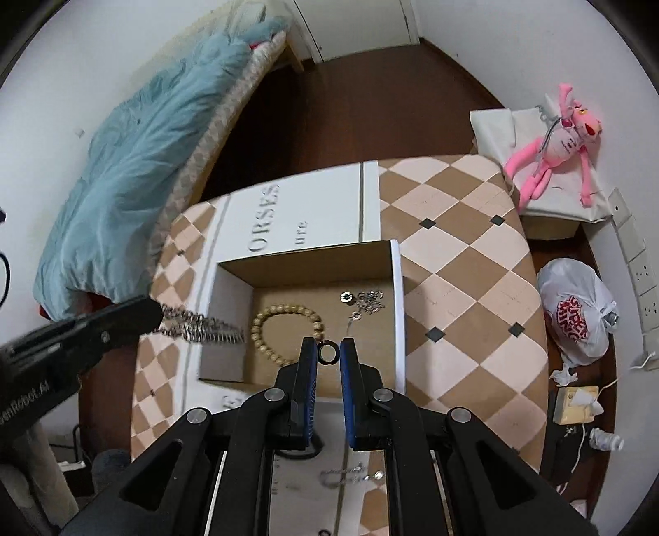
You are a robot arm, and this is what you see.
- Roughly how far is the point at <298, 90> from the point at <511, 202> in the actual scene? Tell me briefly.
- My estimate is 1.780 m.
- Camera distance of the point at <405, 117>? Tell me briefly.
- 0.981 m.
- Relative to the camera, is the point at <276, 242> nearer than the point at <171, 213>?
- yes
- Depth comparison between the point at <148, 104> and the point at <511, 202>: which is farther? Tell me briefly.
- Farther: the point at <148, 104>
- Estimate how far from the lens the point at <356, 479> is. Tell me briefly.
- The depth is 0.185 m.
- Tell me if the point at <298, 90> is nearer to the camera than 0.9 m.
- no
- What distance is there between the point at <405, 117> and the point at <148, 104>? Tell me briefly.
- I'd say 1.710 m.
